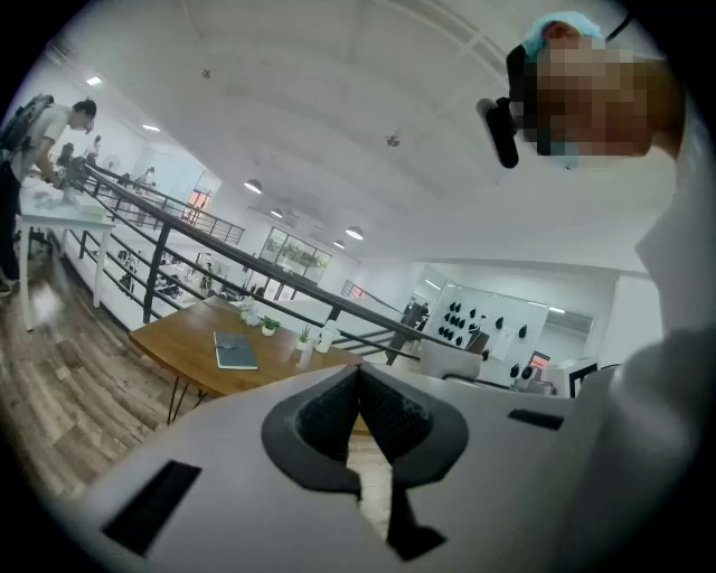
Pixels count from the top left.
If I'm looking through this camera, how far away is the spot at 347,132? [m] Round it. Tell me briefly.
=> The spot at 347,132 lies at roughly 2.52 m from the camera.
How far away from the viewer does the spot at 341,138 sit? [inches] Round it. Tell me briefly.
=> From the lens, the spot at 341,138 is about 105 in away.
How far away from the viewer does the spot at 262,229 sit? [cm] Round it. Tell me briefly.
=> The spot at 262,229 appears at a camera distance of 528 cm.
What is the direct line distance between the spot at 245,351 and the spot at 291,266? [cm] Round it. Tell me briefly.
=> The distance from the spot at 245,351 to the spot at 291,266 is 541 cm.
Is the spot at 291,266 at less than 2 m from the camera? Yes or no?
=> No
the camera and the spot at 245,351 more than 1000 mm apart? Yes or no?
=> No
